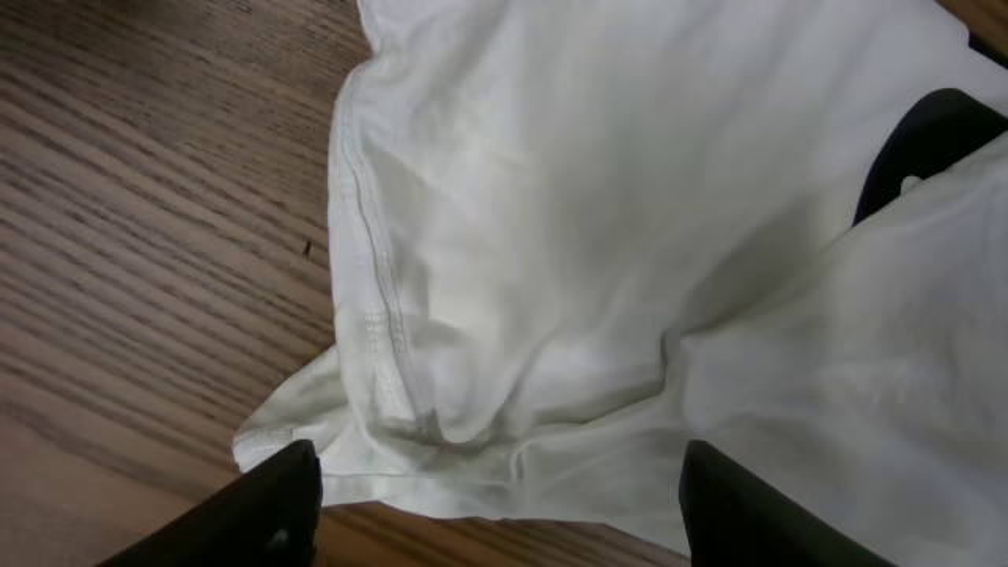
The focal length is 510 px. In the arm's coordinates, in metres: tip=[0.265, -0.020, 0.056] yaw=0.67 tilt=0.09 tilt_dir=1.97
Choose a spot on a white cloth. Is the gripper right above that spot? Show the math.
White cloth: pixel (604, 155)
Where the gripper would land: (497, 317)
Gap right in the image ≈ 0.029 m
Gap up in the image ≈ 0.048 m
Image right, in the arm's axes = (cos(yaw), sin(yaw)) = (cos(0.67), sin(0.67)) = (0.784, 0.621)
Image up, in the arm's axes = (-sin(yaw), cos(yaw)) = (-0.621, 0.784)
Move = gap right · image right + gap up · image up = 0.029 · (0.784, 0.621) + 0.048 · (-0.621, 0.784) = (-0.007, 0.056) m
Goal = tip + move = (0.265, -0.020) + (-0.007, 0.056) = (0.258, 0.036) m
Length of the move = √((-0.007)² + 0.056²) = 0.056 m
Lined up (within 0.02 m)? 0.056 ≥ 0.02, so no
